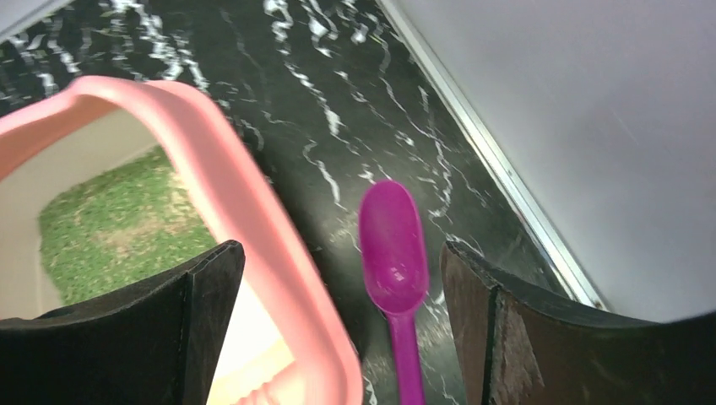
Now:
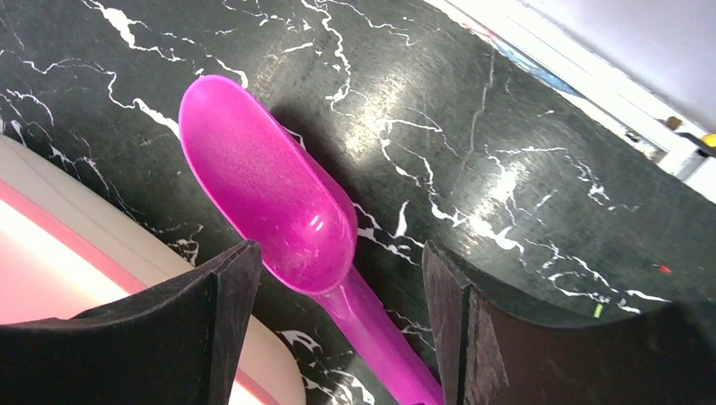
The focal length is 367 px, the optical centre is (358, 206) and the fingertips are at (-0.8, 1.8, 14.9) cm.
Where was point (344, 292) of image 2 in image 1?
[404, 321]
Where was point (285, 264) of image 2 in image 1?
[374, 290]
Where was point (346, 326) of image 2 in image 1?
[396, 338]
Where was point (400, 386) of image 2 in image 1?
[412, 390]
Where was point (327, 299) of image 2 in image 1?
[391, 319]
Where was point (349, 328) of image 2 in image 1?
[397, 341]
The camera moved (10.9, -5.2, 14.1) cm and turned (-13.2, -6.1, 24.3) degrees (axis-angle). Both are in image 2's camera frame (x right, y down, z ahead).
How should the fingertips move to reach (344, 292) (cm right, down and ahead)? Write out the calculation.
In image 1: (404, 321)
Lens distortion: small
Corrected for the turn = (404, 321) rotated by (13.2, 6.1, -24.3) degrees = (467, 201)
Disparity in x = 467 - 344 = 123 px
Pixels from centre = 467 - 358 = 109 px
Depth = (focal length × move right - pixels from centre × move ahead) / disparity = (367 × 10.9 - 109 × 14.1) / 123 = (4000.3 - 1536.9) / 123 = 2463.4 / 123 = 20.0 cm
Right of the camera = (x - centre x) × depth / focal length = (344 - 358) × 20.0 / 367 = -0.8 cm
Down from the camera = (y - centre y) × depth / focal length = (292 - 206) × 20.0 / 367 = 4.7 cm
Offset = (right, down, depth) - fingertips = (-0.8, 4.7, 20.0) - (-0.8, 1.8, 14.9) = (0.0, 2.9, 5.1) cm
Between the fingers? no
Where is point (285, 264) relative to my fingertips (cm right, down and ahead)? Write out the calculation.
In image 1: (374, 290)
Lens distortion: small
Corrected for the turn = (374, 290) rotated by (13.2, 6.1, -24.3) degrees = (427, 185)
Disparity in x = 427 - 285 = 142 px
Pixels from centre = 427 - 358 = 69 px
Depth = (focal length × move right - pixels from centre × move ahead) / disparity = (367 × 10.9 - 69 × 14.1) / 142 = (4000.3 - 972.9) / 142 = 3027.4 / 142 = 21.3 cm
Right of the camera = (x - centre x) × depth / focal length = (285 - 358) × 21.3 / 367 = -4.2 cm
Down from the camera = (y - centre y) × depth / focal length = (264 - 206) × 21.3 / 367 = 3.4 cm
Offset = (right, down, depth) - fingertips = (-4.2, 3.4, 21.3) - (-0.8, 1.8, 14.9) = (-3.4, 1.6, 6.4) cm
Between the fingers? no
